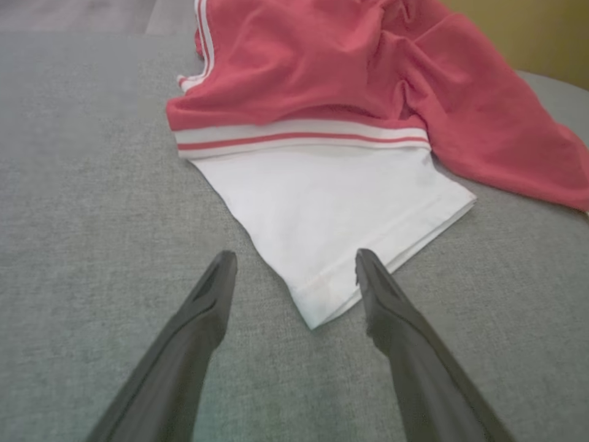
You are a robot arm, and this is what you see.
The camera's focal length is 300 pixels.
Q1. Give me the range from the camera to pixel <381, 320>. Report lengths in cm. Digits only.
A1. 8.0

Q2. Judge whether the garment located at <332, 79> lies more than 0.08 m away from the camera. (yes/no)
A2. Yes

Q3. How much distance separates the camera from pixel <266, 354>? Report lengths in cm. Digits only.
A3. 11.8

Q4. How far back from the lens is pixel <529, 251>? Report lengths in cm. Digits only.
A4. 17.5

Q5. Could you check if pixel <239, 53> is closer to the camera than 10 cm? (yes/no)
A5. No

